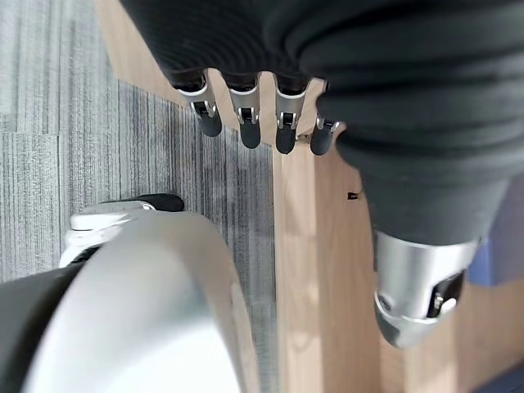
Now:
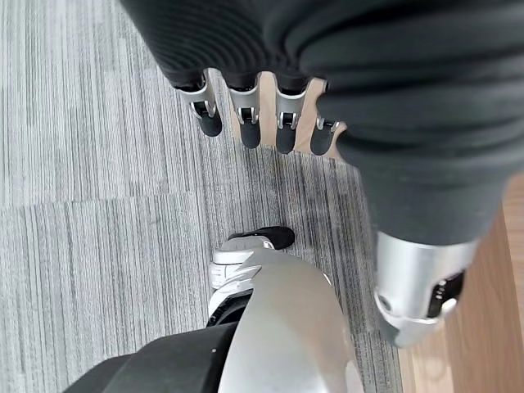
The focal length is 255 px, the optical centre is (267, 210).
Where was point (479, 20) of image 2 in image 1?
on the gripper
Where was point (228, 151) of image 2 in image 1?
[110, 95]
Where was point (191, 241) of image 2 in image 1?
[45, 198]
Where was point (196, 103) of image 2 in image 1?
on the gripper
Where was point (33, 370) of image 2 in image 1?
out of view
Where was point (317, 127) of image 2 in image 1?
on the gripper
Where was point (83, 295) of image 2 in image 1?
out of view
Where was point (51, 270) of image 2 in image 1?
out of view
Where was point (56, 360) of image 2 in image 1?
out of view
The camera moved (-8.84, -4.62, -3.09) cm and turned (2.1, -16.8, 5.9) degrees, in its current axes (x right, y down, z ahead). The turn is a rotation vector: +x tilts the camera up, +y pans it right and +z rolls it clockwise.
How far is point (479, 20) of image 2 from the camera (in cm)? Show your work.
Same point in image 1: it moves with the camera, so can't triangulate
Depth by eye ≈ 3.8 cm
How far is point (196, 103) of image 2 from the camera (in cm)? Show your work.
Same point in image 1: it moves with the camera, so can't triangulate
Depth by eye ≈ 14.6 cm
